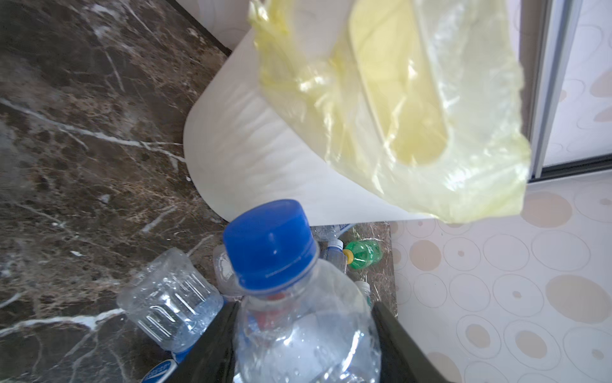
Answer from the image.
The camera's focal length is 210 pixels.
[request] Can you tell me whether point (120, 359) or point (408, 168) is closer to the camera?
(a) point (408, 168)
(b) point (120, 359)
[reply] a
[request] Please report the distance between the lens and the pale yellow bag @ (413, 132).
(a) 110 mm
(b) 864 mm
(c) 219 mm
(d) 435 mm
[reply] a
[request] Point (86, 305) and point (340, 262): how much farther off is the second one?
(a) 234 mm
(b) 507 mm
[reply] a
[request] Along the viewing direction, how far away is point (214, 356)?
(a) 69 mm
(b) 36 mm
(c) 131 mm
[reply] a
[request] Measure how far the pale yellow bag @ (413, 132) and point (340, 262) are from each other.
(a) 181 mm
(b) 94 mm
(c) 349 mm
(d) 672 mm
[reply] c
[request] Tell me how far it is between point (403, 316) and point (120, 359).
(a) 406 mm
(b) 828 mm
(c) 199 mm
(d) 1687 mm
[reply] b
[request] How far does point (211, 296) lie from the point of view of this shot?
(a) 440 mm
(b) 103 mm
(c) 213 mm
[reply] c
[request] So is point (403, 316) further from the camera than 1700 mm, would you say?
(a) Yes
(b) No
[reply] b
